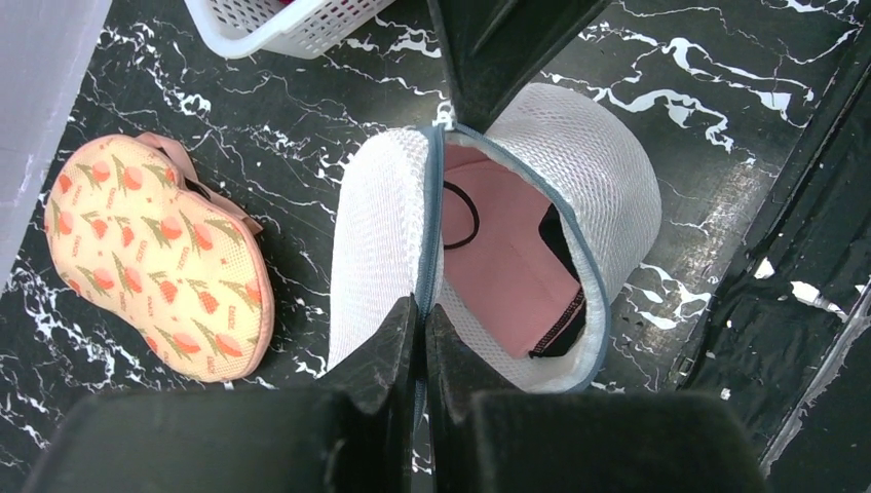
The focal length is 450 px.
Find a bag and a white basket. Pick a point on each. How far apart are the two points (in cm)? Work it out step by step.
Bag: pixel (155, 252), depth ~ 41.9 cm
White basket: pixel (328, 23), depth ~ 36.9 cm
Gap across the image ~ 26.0 cm
Depth gap = 41.9 - 36.9 = 5.0 cm
Distance = sqrt(gap across the image**2 + depth gap**2) = sqrt(26.0**2 + 5.0**2) = 26.5 cm
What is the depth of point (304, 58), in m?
0.41
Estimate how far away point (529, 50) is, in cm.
16.2
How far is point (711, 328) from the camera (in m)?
0.32
